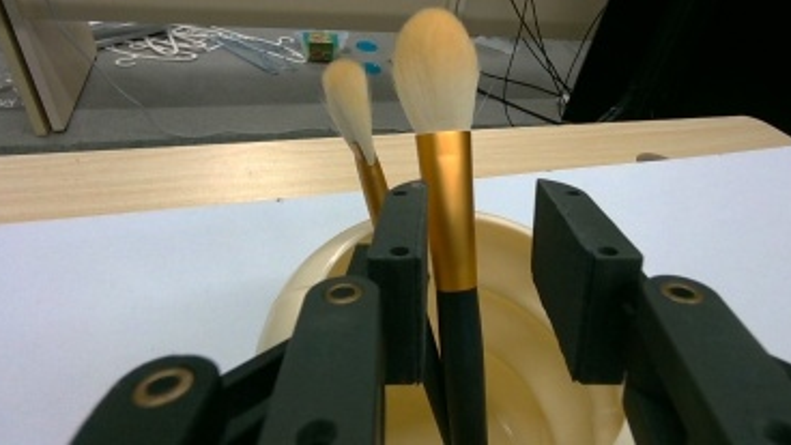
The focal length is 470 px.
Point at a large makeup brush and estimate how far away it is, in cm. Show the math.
Pixel: (437, 69)
Endpoints: (434, 9), (443, 366)
Size in pixels = √((443 - 434)² + (366 - 9)²) = 357 px
Physical size ≈ 9.9 cm
Distance = focal length × physical size / size in pixels = 470 × 9.9 / 357 = 13.0 cm
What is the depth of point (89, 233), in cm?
24.1
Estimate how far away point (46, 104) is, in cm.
129.1
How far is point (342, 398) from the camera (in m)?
0.05
